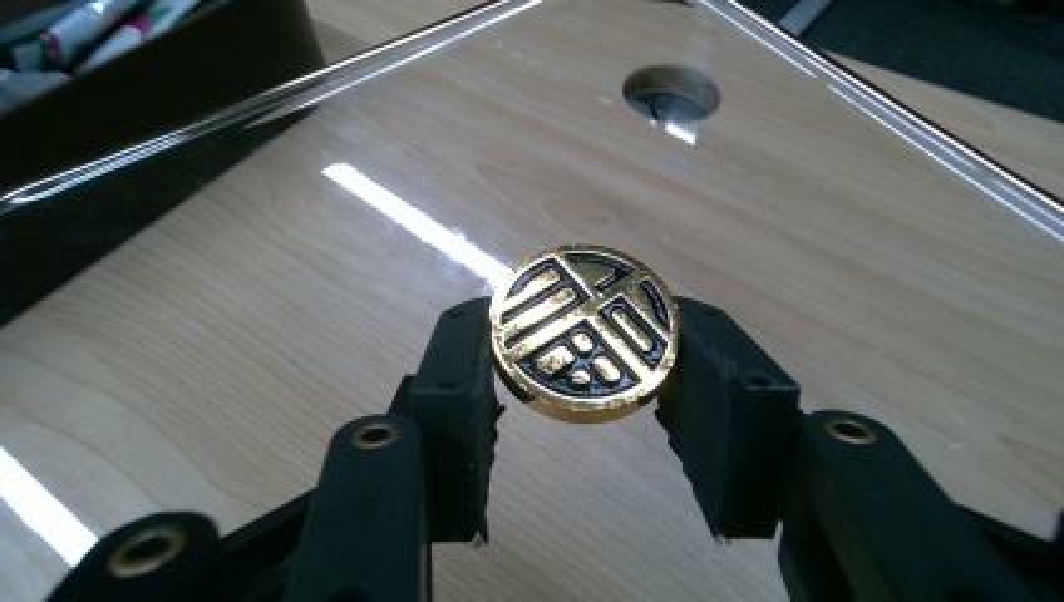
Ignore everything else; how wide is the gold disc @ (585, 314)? 3.1 centimeters
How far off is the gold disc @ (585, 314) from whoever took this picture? 9.4 centimeters
